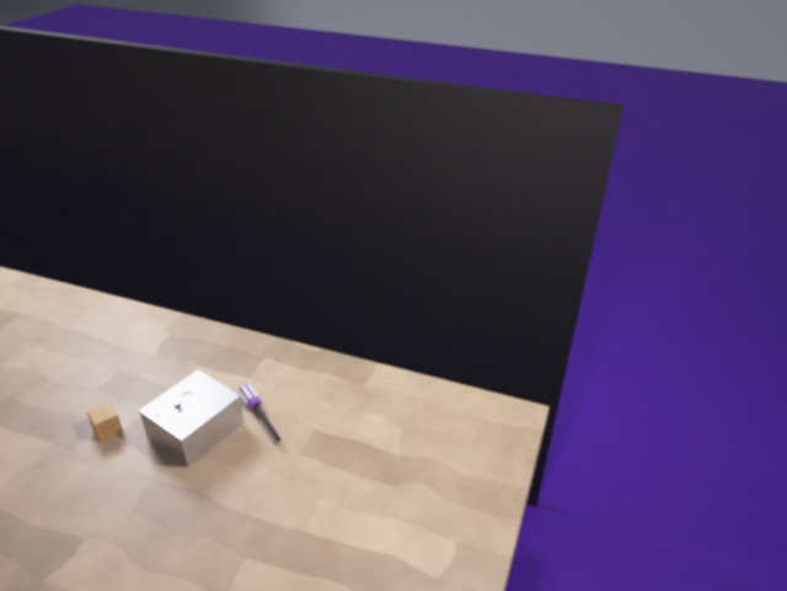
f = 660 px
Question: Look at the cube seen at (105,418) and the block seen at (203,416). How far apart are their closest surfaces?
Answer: roughly 4.0 cm

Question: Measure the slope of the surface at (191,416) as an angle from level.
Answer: roughly 0 degrees

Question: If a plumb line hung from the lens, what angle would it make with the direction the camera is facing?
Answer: roughly 55 degrees

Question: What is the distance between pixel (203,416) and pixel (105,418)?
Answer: roughly 15.0 cm

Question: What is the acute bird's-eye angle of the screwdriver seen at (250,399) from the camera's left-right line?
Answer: roughly 57 degrees

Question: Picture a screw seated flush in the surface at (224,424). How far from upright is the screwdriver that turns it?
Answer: roughly 90 degrees

